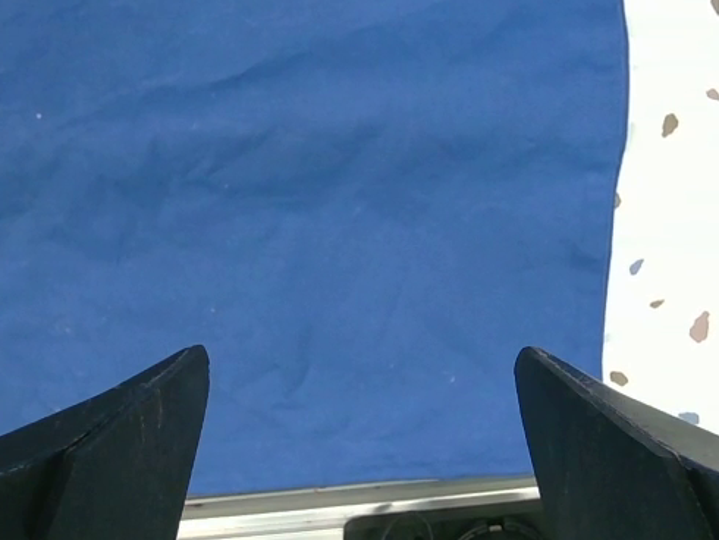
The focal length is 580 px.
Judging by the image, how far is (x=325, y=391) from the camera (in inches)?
13.64

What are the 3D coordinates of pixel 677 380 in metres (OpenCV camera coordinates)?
(0.198, 0.069, 0.353)

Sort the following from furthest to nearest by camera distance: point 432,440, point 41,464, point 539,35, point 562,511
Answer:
point 432,440 → point 539,35 → point 562,511 → point 41,464

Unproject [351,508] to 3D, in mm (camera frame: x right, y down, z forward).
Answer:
(-5, 160, 380)

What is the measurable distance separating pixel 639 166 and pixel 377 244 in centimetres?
14.8

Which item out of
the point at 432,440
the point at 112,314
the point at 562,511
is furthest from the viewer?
the point at 432,440

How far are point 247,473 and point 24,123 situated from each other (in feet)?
0.777

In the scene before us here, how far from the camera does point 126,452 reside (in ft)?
0.319

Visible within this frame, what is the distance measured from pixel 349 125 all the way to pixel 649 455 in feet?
0.785

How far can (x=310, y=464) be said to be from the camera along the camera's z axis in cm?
36.2

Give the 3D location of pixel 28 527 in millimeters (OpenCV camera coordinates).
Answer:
(-40, 31, 69)

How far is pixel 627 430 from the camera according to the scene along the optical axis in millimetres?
87

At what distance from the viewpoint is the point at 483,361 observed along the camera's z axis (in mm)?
340

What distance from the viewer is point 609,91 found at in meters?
0.287

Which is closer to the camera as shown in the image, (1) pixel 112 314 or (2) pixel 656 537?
(2) pixel 656 537

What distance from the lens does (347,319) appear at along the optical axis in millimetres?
331

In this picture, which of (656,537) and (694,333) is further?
(694,333)

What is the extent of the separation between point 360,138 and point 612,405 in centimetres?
22.0

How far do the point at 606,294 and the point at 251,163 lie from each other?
0.691ft

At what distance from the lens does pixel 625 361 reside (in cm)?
34.8

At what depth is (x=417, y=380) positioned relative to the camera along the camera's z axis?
1.128ft

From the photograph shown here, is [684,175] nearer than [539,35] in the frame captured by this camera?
No

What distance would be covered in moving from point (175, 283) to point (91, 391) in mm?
91
